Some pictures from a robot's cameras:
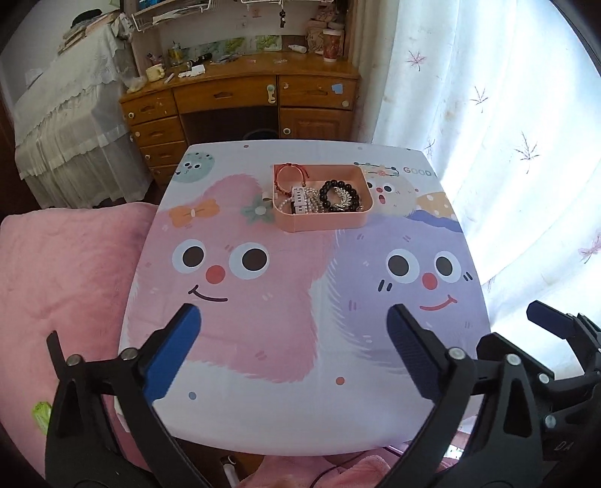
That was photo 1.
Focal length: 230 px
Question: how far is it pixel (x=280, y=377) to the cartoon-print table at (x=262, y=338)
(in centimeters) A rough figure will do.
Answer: ~6 centimeters

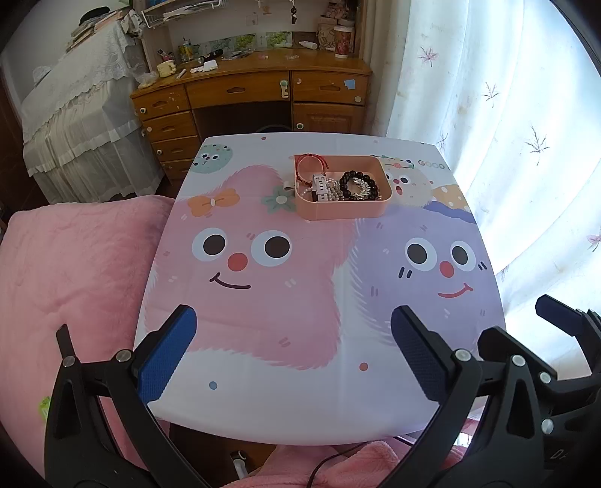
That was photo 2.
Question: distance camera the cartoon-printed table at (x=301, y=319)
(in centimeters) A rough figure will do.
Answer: ~32 centimeters

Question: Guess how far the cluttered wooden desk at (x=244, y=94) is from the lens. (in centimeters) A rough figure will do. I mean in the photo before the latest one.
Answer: ~86 centimeters

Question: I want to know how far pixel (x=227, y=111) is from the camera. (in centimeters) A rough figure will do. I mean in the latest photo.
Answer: ~122 centimeters

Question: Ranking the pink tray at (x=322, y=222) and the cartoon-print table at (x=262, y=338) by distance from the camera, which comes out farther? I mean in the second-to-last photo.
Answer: the pink tray

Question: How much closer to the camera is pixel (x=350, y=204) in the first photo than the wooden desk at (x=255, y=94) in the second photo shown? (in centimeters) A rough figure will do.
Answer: 46 centimeters

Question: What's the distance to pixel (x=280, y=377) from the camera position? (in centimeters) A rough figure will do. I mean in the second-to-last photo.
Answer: ~28 centimeters

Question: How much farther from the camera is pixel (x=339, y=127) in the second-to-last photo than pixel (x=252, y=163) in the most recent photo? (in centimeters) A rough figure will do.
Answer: 49 centimeters

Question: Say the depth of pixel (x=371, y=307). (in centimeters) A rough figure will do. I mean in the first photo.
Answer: ~33 centimeters

